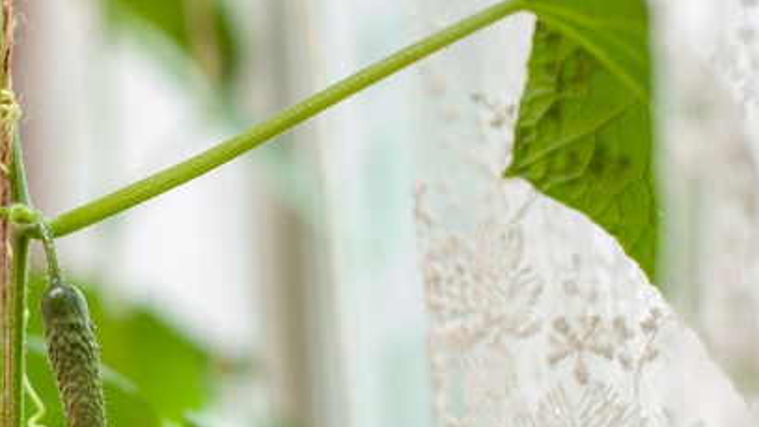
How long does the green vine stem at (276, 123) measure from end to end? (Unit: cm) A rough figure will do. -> about 11 centimetres
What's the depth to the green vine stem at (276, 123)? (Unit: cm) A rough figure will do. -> about 41 centimetres
